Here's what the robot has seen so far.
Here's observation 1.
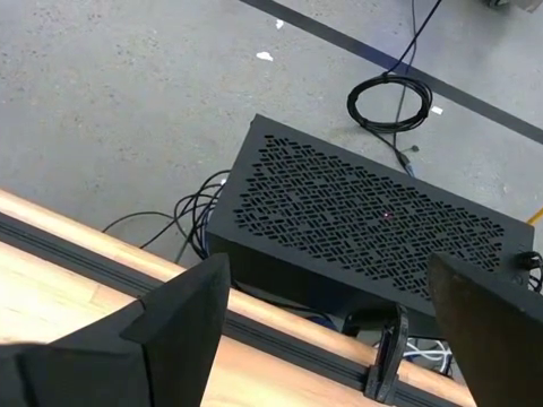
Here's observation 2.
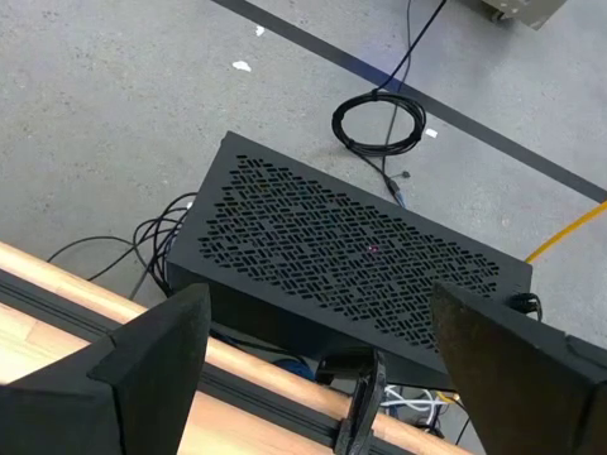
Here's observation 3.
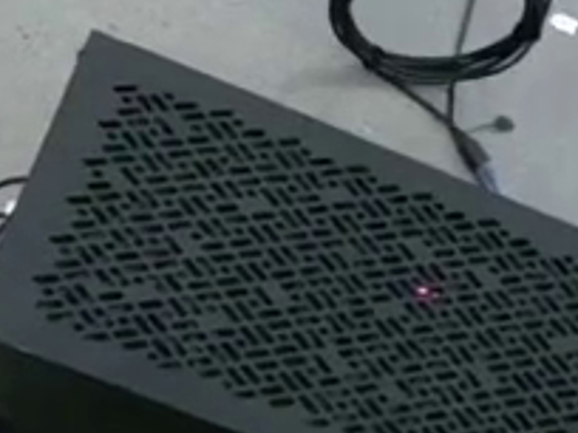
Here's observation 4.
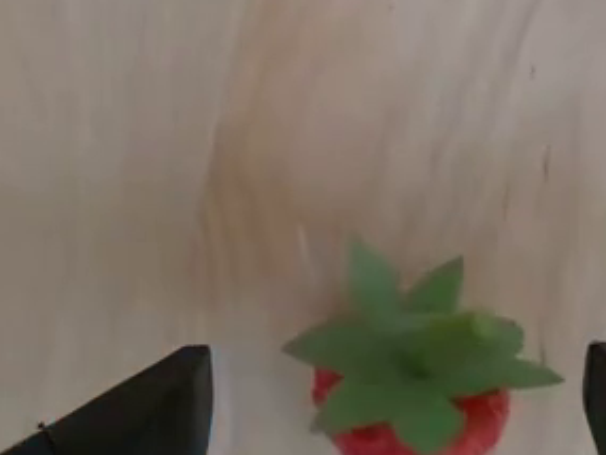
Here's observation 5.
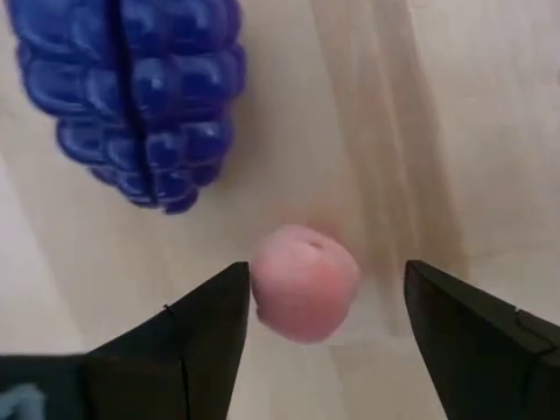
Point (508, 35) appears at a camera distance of 9.4 cm.
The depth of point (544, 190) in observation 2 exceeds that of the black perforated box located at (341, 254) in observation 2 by 96.7 cm.
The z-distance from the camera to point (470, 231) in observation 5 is 10.7 cm.
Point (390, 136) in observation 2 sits 148.6 cm from the camera.
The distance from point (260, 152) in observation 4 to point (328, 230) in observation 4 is 1.9 cm.
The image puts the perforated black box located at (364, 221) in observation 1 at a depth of 65.8 cm.
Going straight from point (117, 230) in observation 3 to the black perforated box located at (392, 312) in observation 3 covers 20.4 cm.
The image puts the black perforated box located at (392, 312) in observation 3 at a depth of 67.2 cm.
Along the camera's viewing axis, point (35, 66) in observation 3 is 129.8 cm out.
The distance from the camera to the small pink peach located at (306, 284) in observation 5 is 10.1 cm.
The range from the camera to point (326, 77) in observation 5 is 10.6 cm.
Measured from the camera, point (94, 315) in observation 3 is 60.6 cm away.
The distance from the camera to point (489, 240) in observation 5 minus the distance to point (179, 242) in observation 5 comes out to -2.2 cm.
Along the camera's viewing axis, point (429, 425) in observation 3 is 65.1 cm out.
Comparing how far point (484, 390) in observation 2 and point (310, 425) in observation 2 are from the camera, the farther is point (310, 425) in observation 2.
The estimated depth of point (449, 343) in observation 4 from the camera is 12.2 cm.
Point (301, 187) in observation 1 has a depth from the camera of 66.0 cm.
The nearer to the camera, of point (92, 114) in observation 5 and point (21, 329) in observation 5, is point (92, 114) in observation 5.
